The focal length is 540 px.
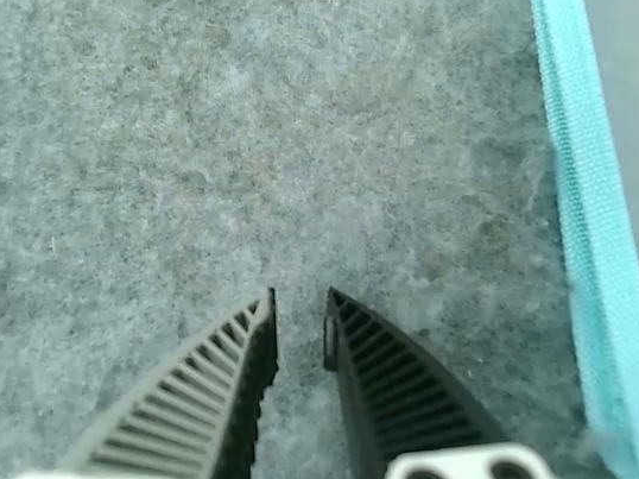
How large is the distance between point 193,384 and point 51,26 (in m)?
0.133

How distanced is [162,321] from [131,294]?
1.2cm

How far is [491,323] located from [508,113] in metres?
0.064

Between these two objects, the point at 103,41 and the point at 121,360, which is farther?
the point at 103,41

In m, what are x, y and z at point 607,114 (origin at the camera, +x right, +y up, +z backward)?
(0.087, 0.038, -0.160)

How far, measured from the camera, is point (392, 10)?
0.560 feet

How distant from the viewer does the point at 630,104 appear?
0.161 m

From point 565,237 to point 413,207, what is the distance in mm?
44

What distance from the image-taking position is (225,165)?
0.524ft

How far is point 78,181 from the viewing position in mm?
160

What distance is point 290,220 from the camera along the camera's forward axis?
155 millimetres

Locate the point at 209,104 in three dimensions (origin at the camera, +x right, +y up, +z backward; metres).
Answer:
(-0.033, 0.041, -0.164)

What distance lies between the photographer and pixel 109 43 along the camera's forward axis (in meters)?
0.170

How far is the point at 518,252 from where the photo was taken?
151 millimetres

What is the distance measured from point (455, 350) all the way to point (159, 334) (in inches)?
3.18

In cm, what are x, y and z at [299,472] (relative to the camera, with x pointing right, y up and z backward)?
(-0.5, -6.0, -13.9)

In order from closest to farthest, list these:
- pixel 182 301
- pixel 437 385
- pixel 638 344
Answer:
pixel 437 385 < pixel 638 344 < pixel 182 301

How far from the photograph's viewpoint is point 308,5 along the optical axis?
0.564 feet

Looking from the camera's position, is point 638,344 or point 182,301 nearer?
point 638,344

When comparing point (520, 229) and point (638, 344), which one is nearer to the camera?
point (638, 344)

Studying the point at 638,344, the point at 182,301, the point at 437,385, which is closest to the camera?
the point at 437,385

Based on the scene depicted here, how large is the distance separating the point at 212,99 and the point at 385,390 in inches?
4.25

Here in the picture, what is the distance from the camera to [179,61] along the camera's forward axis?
0.168 metres
